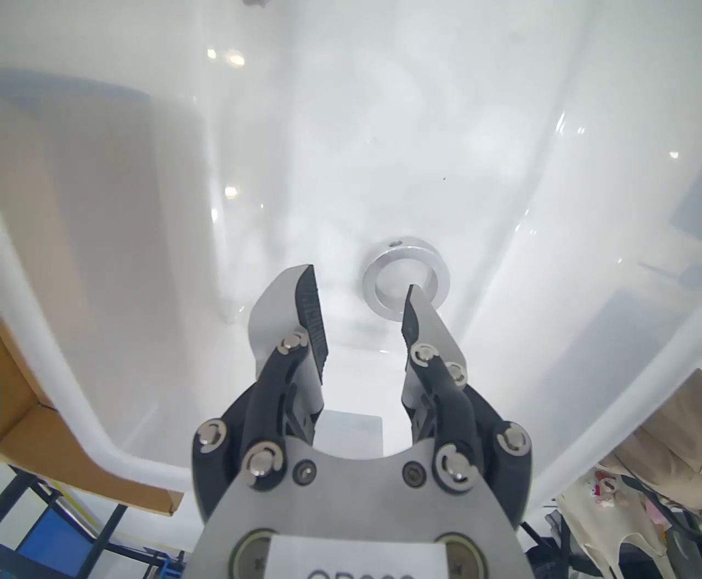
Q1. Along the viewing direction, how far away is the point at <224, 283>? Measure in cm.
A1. about 16.8 centimeters

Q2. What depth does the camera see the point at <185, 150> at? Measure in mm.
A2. about 118 millimeters

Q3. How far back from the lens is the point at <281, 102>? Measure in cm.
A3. about 11.8 centimeters

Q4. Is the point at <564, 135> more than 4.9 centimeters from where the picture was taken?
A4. yes

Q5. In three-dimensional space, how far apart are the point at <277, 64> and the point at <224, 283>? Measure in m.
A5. about 0.121 meters

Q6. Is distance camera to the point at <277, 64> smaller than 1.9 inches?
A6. no

